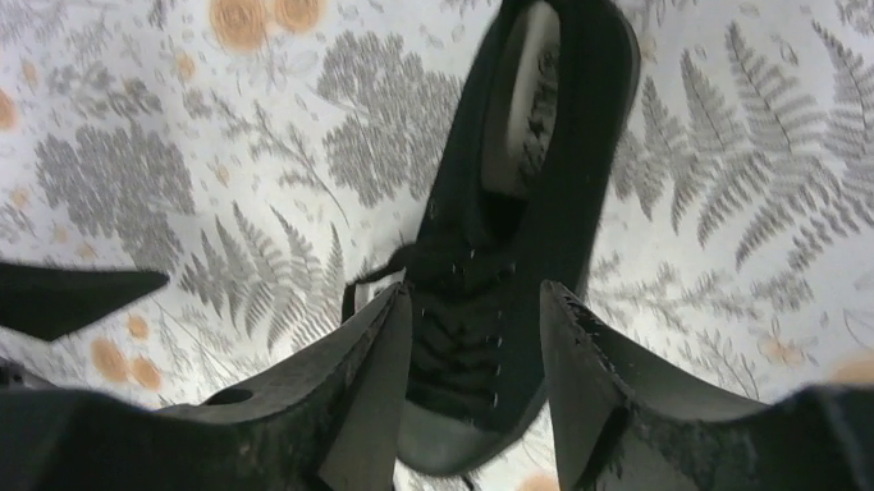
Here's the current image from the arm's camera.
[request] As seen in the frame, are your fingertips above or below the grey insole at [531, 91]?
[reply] The fingertips appear below the grey insole at [531, 91] in the frame.
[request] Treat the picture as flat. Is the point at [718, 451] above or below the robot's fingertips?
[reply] The point at [718, 451] appears below the robot's fingertips in the picture.
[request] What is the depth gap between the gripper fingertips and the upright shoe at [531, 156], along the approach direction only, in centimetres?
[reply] Still 10.5 centimetres.
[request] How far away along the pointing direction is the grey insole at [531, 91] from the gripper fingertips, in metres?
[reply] The grey insole at [531, 91] is 0.125 metres ahead.
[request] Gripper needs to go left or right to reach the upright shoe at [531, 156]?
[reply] right
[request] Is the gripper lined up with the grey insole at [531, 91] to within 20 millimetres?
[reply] No.
